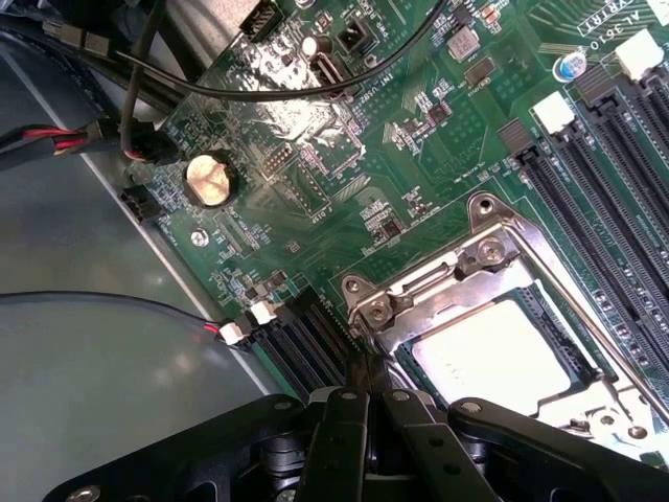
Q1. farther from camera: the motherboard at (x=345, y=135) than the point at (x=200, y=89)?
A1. Yes.

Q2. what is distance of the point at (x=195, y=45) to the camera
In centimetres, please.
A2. ~16.7 cm.

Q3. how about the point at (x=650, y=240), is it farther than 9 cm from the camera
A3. Yes.

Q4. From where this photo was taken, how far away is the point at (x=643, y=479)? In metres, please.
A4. ~0.072 m.

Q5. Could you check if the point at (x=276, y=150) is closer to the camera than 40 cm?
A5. Yes.

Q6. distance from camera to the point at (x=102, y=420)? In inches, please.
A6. ~5.2 in.

